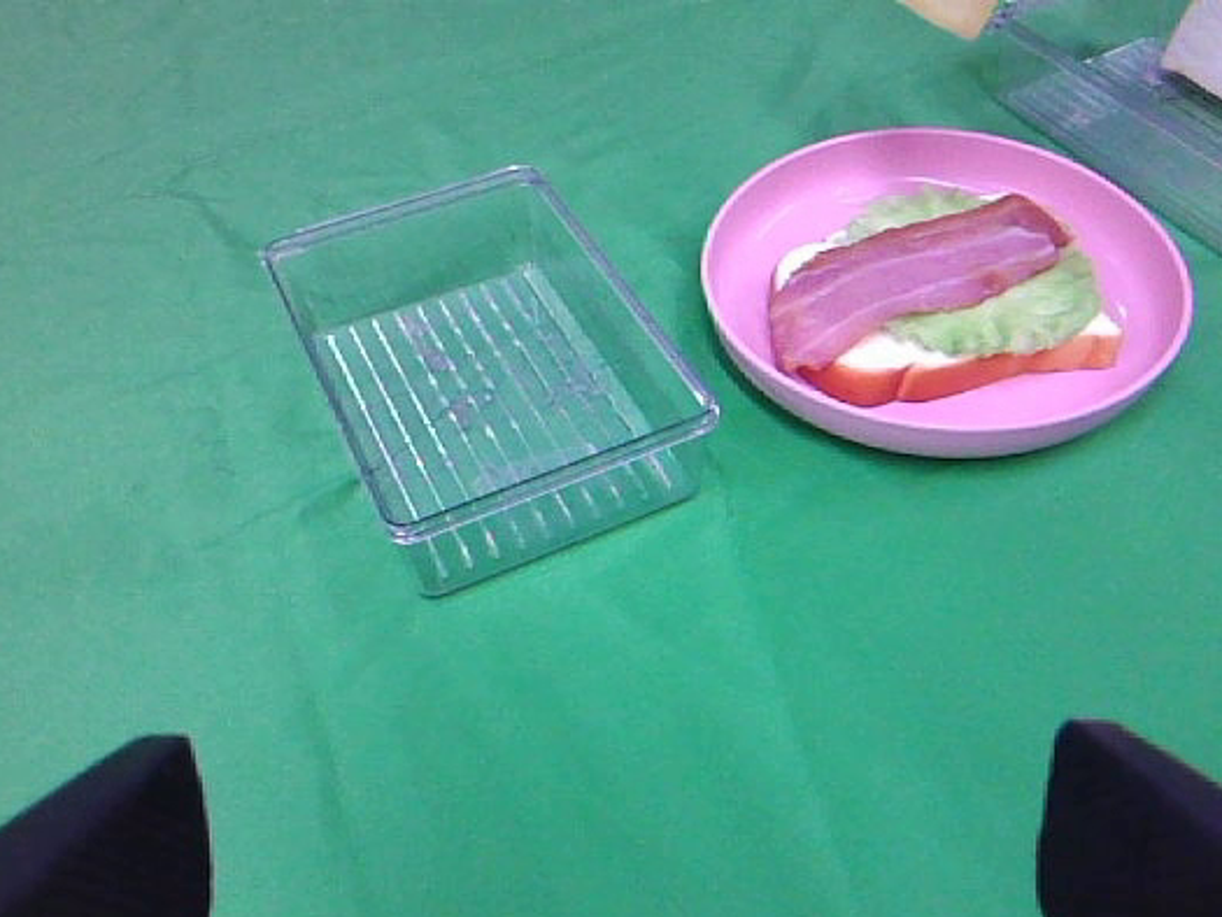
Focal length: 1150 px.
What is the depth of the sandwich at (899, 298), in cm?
51.9
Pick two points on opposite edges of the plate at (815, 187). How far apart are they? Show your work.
Actual span ≈ 20.6 cm
Edges: (706, 293), (1190, 293)
Apparent span = 1190 - 706 = 484 px
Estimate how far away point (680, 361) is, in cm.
44.9
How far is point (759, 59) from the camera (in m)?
0.691
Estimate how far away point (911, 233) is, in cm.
52.5
